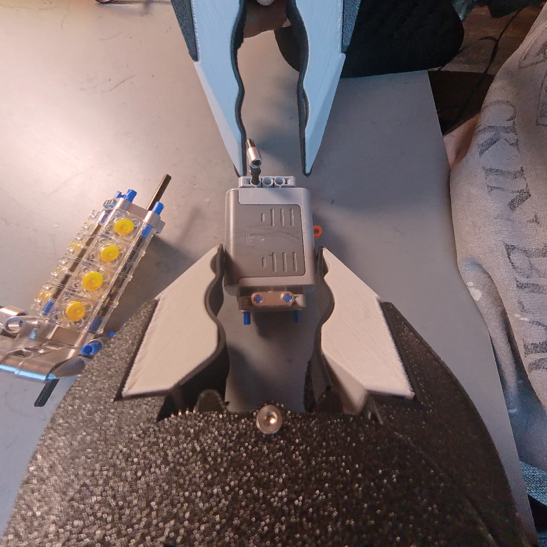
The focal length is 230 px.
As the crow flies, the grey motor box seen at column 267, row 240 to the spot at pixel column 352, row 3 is thirteen centimetres.
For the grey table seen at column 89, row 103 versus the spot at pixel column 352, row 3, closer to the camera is the spot at pixel column 352, row 3.
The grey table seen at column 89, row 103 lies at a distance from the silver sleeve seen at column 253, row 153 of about eighteen centimetres.
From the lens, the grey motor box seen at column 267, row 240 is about fourteen centimetres away.
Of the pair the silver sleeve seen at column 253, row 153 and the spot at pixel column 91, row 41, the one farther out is the spot at pixel column 91, row 41.
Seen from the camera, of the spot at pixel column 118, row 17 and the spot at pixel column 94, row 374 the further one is the spot at pixel column 118, row 17.
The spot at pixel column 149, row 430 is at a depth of five centimetres.
